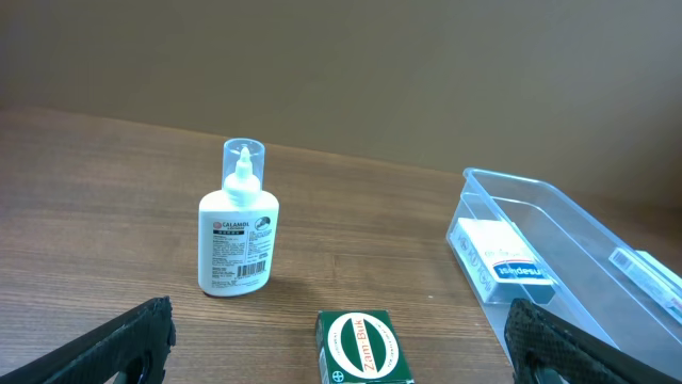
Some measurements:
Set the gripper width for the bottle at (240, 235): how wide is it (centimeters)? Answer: It measures about 6.0 centimeters.
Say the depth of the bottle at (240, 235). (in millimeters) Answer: Estimated at 273 millimeters.
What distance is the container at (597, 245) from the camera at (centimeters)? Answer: Roughly 37.6 centimeters from the viewpoint.
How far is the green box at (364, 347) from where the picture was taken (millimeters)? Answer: Its depth is about 263 millimeters.
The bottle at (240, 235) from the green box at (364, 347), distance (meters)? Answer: Just about 0.130 meters.
